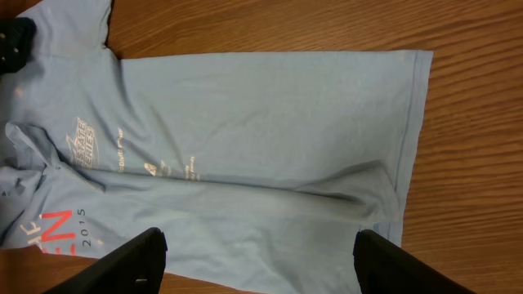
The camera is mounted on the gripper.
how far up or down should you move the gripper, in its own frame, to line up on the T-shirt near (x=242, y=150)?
Down 7.3 centimetres

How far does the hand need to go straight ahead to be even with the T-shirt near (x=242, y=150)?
23.0 centimetres

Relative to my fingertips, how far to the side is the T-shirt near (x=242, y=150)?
Left 2.3 centimetres

